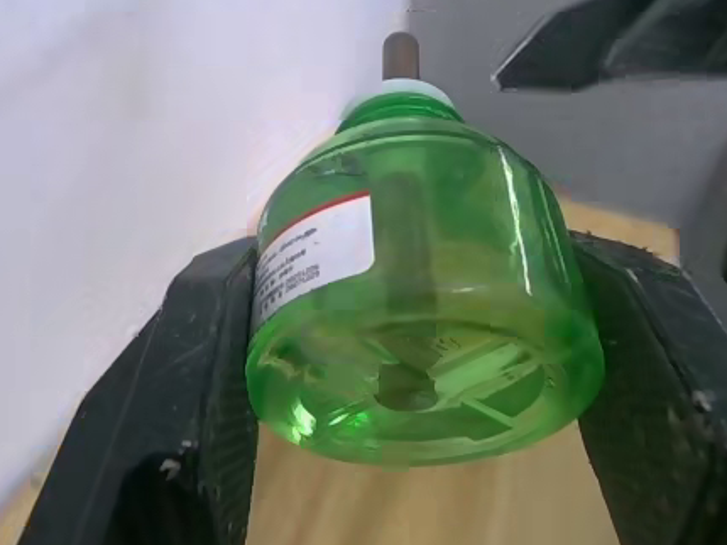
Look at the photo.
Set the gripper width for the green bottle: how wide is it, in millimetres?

Approx. 40 millimetres

